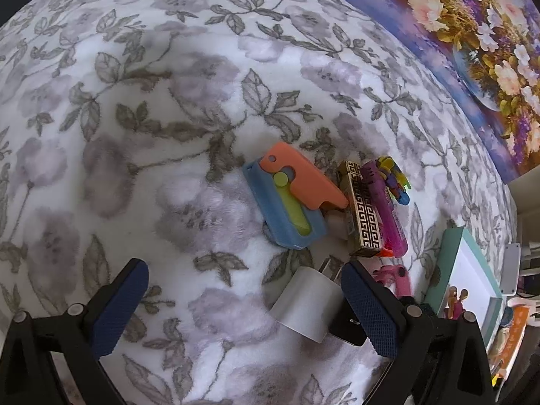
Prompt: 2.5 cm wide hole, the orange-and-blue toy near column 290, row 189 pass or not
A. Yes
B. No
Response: B.

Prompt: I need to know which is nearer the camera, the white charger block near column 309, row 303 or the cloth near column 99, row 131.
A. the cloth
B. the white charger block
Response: B.

